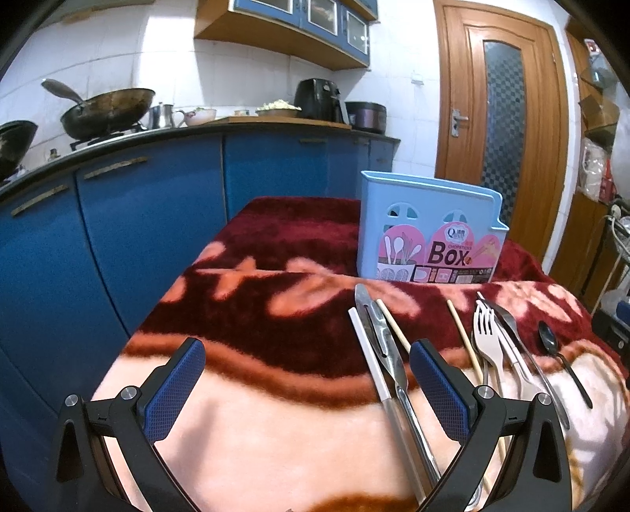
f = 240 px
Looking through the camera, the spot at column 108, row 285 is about 0.42 meters away.
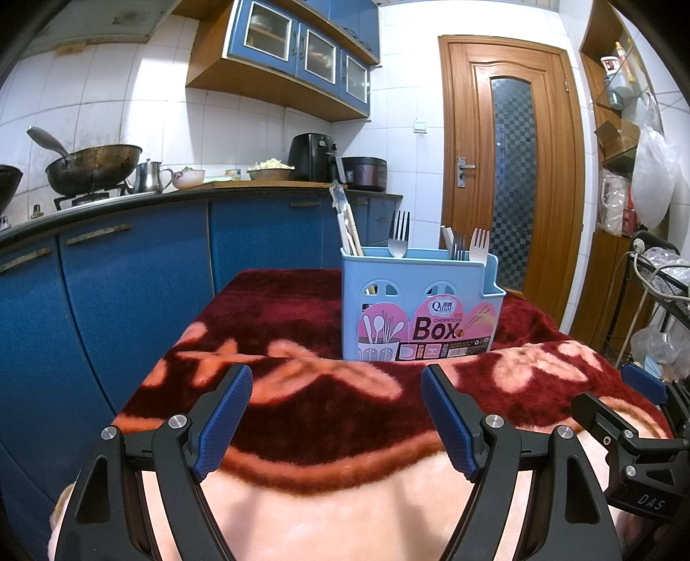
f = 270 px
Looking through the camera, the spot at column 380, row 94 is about 1.34 meters away.
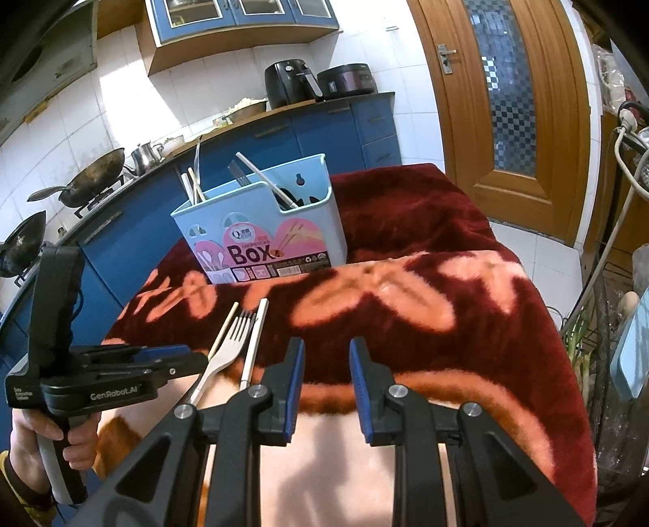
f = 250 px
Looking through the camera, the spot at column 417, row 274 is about 0.21 meters away.
